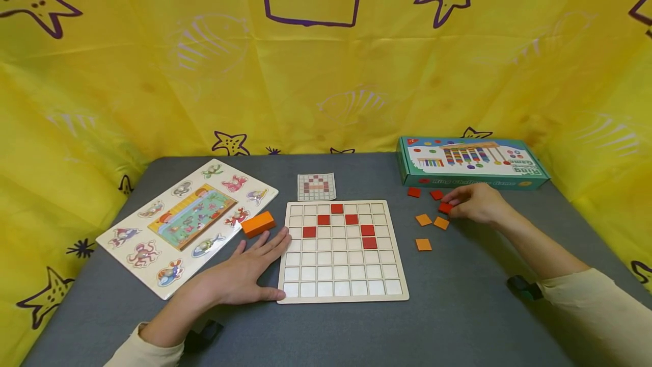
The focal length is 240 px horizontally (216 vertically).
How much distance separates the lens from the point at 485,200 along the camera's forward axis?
0.42 meters

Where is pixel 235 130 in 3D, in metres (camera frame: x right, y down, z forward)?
(-0.233, -0.144, 0.587)

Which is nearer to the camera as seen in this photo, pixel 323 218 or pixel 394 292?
pixel 394 292

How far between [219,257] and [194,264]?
0.144 ft

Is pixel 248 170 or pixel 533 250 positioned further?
pixel 248 170

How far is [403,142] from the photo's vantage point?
1.977ft

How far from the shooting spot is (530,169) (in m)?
0.54

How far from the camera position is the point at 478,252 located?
1.497 feet

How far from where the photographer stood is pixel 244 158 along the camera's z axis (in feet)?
2.10

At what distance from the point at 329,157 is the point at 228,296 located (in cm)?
42.4

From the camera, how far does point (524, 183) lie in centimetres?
54.1

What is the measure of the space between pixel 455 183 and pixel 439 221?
0.379 ft

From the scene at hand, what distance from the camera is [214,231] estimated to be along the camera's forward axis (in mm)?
482

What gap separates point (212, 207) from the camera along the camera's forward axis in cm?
52.2

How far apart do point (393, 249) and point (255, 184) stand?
34.9 centimetres

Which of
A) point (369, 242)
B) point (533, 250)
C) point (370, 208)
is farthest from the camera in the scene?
point (370, 208)

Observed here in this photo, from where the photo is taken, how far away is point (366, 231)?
1.594 ft

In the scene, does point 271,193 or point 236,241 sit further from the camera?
point 271,193

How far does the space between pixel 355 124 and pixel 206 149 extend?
392 mm

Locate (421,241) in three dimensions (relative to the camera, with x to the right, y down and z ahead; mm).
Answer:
(183, 131, 470)

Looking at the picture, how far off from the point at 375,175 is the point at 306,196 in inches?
7.15

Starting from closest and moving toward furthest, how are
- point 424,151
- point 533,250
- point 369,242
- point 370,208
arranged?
point 533,250 → point 369,242 → point 370,208 → point 424,151

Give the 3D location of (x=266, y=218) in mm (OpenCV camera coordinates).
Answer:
(-130, 81, 484)
